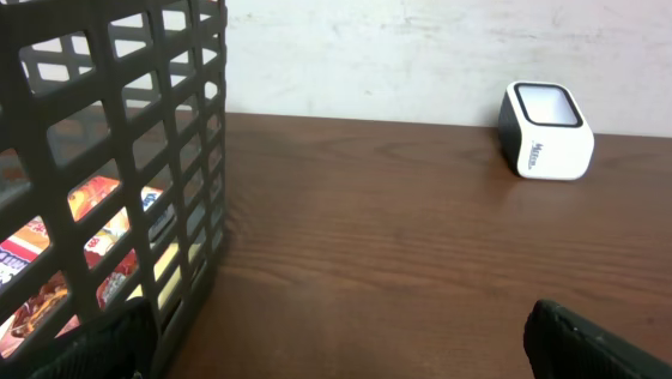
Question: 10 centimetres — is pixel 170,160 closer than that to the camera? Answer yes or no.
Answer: No

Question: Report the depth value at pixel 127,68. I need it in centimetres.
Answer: Around 14.4 centimetres

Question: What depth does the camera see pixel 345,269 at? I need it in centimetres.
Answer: Around 34.0 centimetres

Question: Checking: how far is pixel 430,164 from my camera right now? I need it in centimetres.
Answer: Around 49.9 centimetres

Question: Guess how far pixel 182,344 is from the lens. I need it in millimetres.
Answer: Around 270 millimetres

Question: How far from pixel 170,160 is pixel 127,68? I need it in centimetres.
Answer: Around 5.8 centimetres

